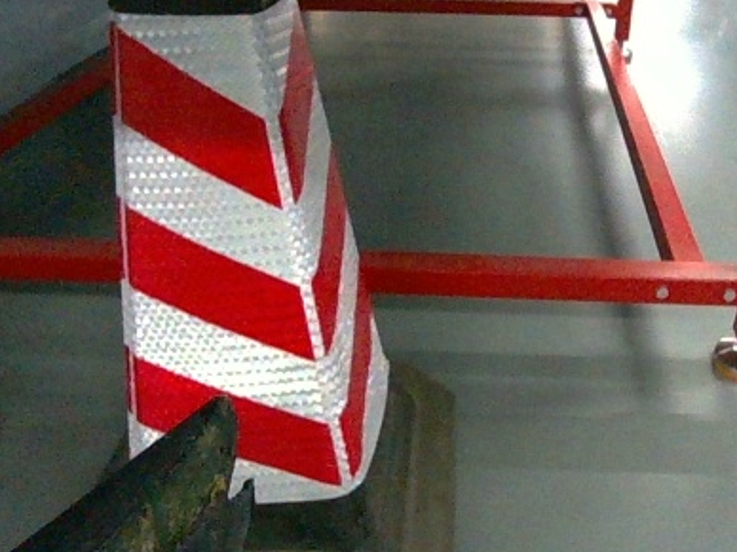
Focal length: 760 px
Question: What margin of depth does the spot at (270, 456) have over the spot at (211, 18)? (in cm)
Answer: 18

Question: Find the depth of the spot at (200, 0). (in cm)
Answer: 50

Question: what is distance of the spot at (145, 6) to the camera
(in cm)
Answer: 51

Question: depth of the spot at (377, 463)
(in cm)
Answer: 76

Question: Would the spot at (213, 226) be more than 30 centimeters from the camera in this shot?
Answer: yes

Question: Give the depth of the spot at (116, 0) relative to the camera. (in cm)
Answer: 51

